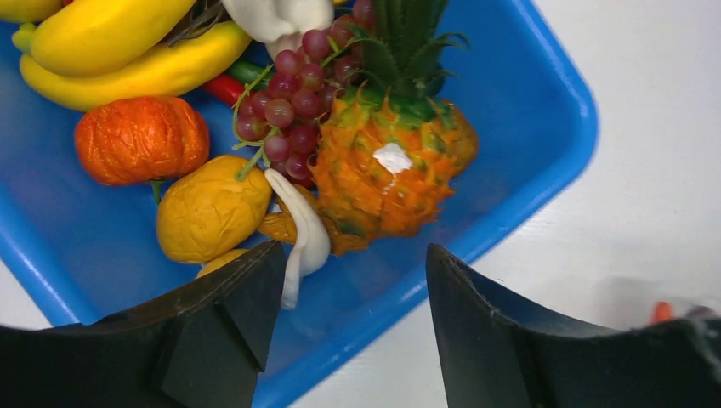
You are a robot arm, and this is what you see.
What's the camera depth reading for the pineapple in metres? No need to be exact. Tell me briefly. It's roughly 0.21 metres from the lens.
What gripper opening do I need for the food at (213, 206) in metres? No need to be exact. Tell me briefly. Best guess: 0.06 metres.
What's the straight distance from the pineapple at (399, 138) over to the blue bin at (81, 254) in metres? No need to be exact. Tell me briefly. Estimated: 0.18 metres.
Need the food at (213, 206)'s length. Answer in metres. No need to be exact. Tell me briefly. It's 0.08 metres long.
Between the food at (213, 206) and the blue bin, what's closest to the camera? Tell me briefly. I'd say the blue bin.
